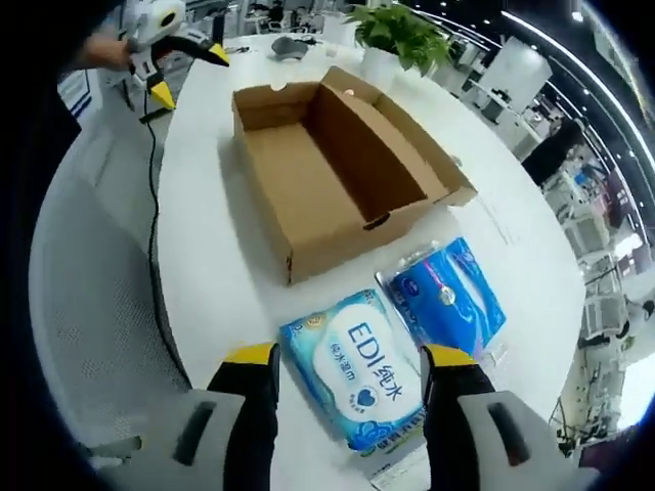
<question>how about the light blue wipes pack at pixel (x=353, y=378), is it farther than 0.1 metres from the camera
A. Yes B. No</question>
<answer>A. Yes</answer>
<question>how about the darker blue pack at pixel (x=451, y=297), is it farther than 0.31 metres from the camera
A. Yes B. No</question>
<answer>B. No</answer>
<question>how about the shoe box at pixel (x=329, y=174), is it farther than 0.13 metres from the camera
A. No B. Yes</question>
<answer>B. Yes</answer>
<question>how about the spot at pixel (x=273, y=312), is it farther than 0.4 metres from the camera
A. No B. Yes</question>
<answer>A. No</answer>
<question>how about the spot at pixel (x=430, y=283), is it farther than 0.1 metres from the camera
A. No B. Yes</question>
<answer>B. Yes</answer>
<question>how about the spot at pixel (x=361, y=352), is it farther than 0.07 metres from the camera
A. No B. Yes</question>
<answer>B. Yes</answer>
